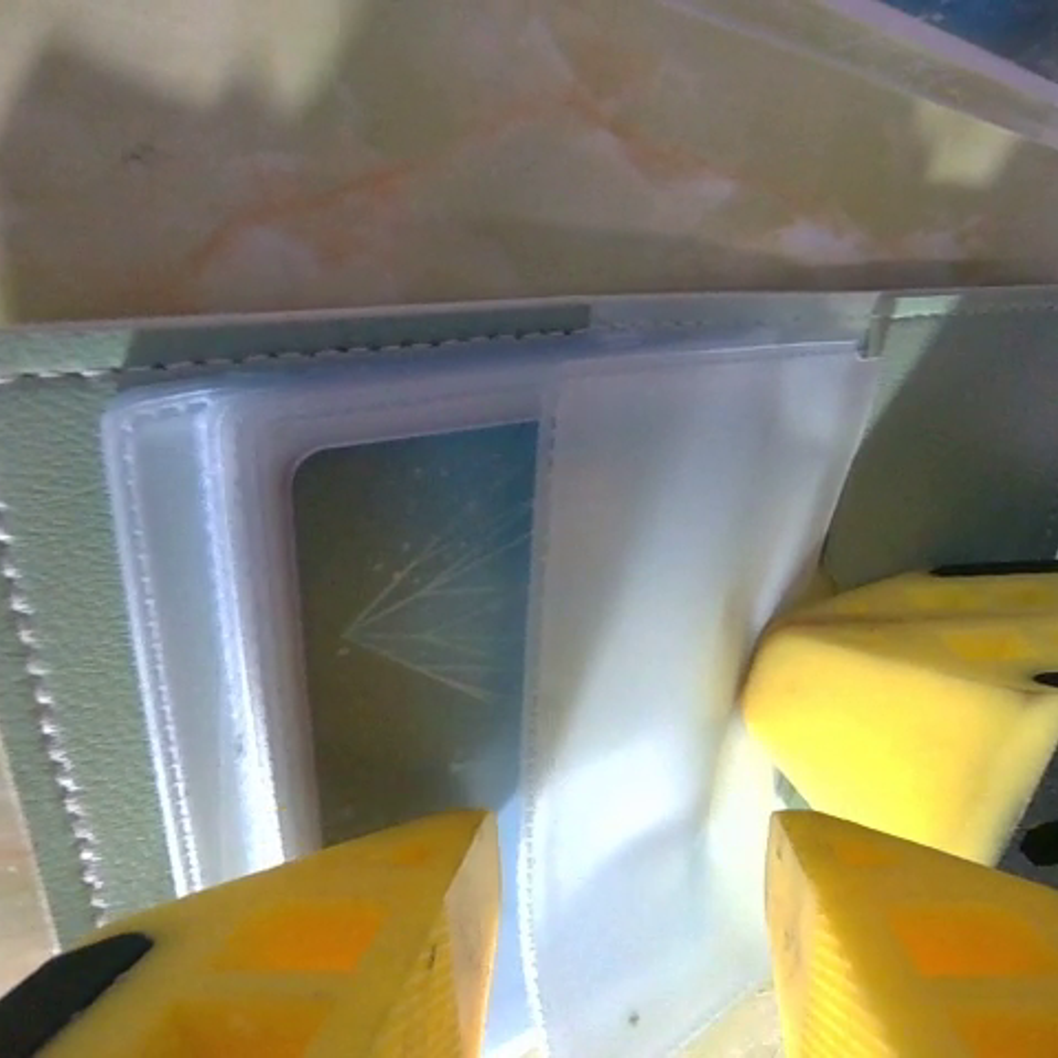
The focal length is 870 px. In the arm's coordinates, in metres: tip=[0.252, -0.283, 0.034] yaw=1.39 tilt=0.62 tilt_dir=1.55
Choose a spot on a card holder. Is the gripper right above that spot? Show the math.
Card holder: pixel (49, 640)
Where the gripper would land: (576, 743)
Gap right in the picture ≈ -0.047 m
Gap up in the picture ≈ 0.026 m
Picture right, in the arm's axes = (cos(yaw), sin(yaw)) = (cos(1.39), sin(1.39)) = (0.180, 0.984)
Picture up, in the arm's axes = (-sin(yaw), cos(yaw)) = (-0.984, 0.180)
Move = gap right × picture right + gap up × picture up = -0.047 × (0.180, 0.984) + 0.026 × (-0.984, 0.180) = (-0.034, -0.042) m
New position = tip + move = (0.252, -0.283) + (-0.034, -0.042) = (0.218, -0.325) m
Length of the move = √((-0.034)² + (-0.042)²) = 0.054 m
Lined up (within 0.02 m)? 0.054 ≥ 0.02, so no
